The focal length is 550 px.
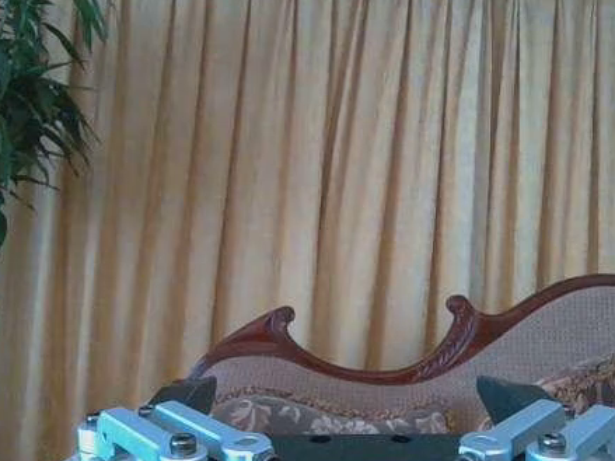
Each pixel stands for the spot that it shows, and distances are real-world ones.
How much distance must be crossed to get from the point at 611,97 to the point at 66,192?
2.361 metres

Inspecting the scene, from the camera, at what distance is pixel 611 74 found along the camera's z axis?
239.2cm

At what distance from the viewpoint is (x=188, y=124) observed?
235.8 cm

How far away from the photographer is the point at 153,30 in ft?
7.842

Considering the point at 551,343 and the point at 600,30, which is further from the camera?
the point at 600,30

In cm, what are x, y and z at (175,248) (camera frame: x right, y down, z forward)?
(-54.8, 7.8, 231.9)

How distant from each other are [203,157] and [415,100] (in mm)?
926

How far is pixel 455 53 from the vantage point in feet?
7.775

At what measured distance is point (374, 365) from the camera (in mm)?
2256

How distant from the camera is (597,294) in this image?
5.693ft

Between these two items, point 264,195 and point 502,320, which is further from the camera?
point 264,195

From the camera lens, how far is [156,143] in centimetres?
235.0

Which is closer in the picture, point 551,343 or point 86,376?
point 551,343

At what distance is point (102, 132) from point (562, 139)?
1954 millimetres

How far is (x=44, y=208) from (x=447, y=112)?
5.664 ft

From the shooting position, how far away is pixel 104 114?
7.733 feet

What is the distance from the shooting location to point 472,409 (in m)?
1.593

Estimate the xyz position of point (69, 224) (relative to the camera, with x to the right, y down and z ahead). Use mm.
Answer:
(-995, -22, 2330)

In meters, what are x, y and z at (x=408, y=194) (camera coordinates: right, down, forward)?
(0.424, -0.152, 2.325)

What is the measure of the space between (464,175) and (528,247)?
0.411 meters

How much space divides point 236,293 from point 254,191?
0.436 m
